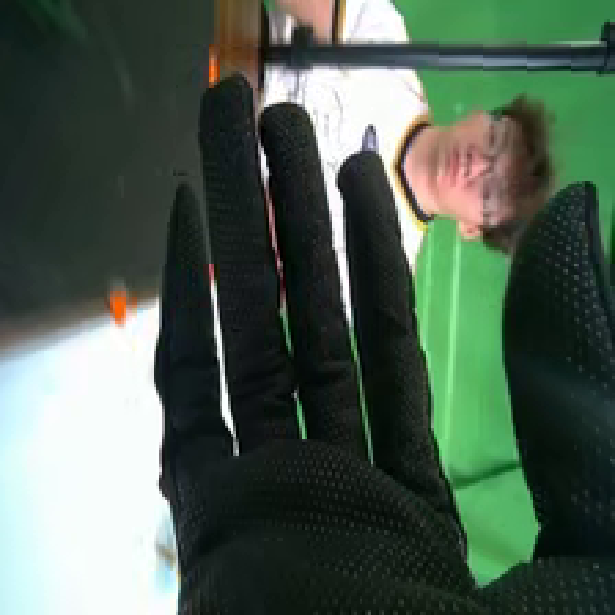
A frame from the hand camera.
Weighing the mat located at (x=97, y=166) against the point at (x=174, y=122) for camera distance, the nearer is the mat located at (x=97, y=166).
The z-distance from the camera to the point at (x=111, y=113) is 7.7 inches.
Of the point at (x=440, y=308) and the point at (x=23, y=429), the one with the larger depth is the point at (x=440, y=308).
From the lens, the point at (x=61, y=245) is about 6.6 inches away.
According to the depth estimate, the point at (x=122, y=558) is 8.6 inches from the camera.
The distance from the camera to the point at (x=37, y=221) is 6.1 inches.
